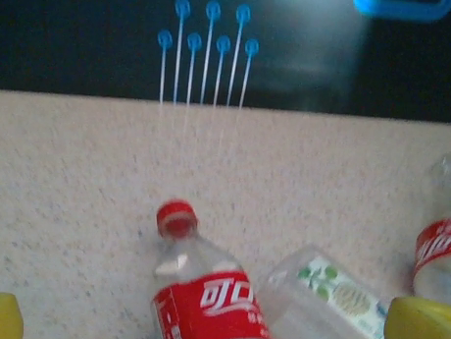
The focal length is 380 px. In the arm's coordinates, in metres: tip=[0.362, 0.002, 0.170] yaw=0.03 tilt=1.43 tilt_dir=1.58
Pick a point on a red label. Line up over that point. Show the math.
Red label: pixel (211, 318)
Spot straight below the gripper: below the image
Offset right in the image ≈ 0.018 m
Offset up in the image ≈ 0.066 m
Image right, in the arm's axes = (cos(yaw), sin(yaw)) = (cos(0.03), sin(0.03)) = (1.000, 0.030)
Image up, in the arm's axes = (-sin(yaw), cos(yaw)) = (-0.030, 1.000)
Move = offset right * image right + offset up * image up = 0.018 * (1.000, 0.030) + 0.066 * (-0.030, 1.000) = (0.016, 0.067) m
New position = tip + move = (0.362, 0.002) + (0.016, 0.067) = (0.378, 0.069) m
Length of the move = sqrt(0.016^2 + 0.067^2) = 0.069 m
Lined up before the move (within 0.02 m)? 0.069 >= 0.02, so no
